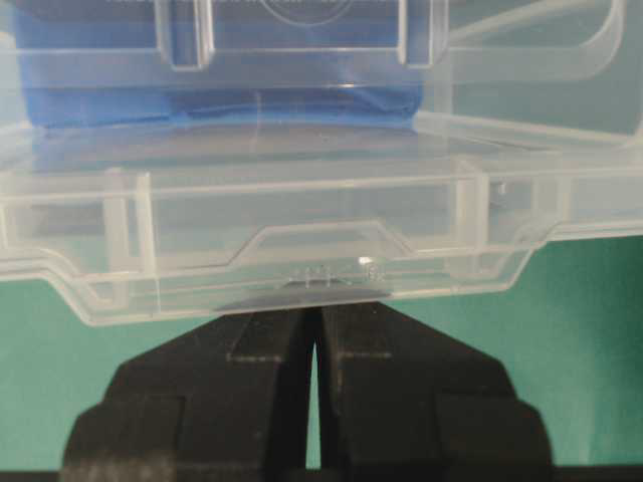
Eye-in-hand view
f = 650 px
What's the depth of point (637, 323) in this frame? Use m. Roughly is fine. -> 0.32
